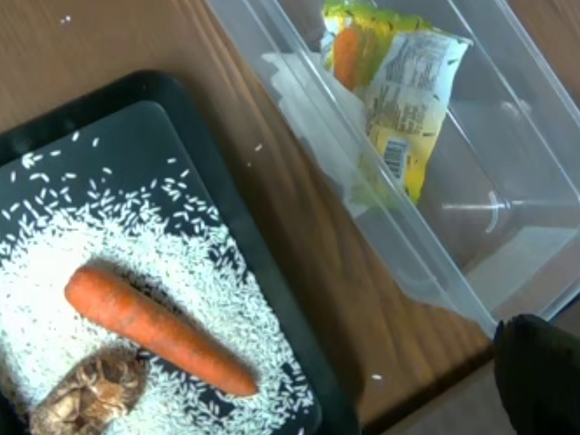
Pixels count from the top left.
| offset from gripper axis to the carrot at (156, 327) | left 4.3 centimeters / down 17.3 centimeters |
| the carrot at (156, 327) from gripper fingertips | 25.7 centimeters |
